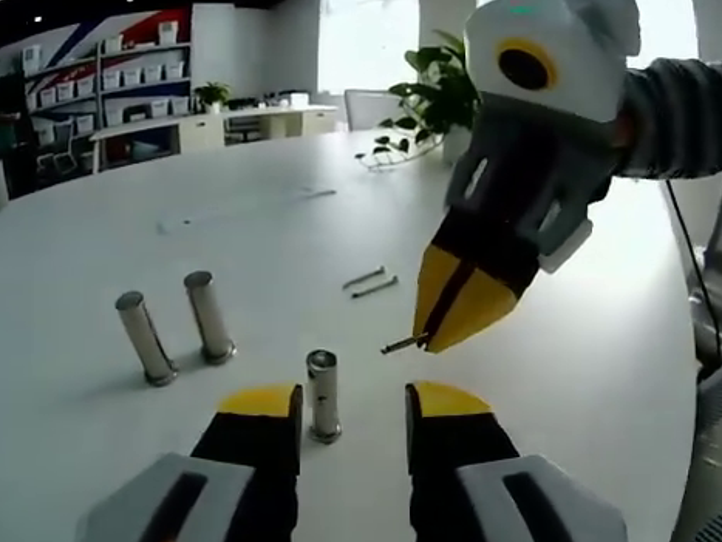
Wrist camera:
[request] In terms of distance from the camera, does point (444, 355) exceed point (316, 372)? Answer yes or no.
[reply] yes
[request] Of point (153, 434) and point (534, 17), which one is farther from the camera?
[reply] point (153, 434)
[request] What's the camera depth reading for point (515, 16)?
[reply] Point (515, 16) sits about 88 mm away.
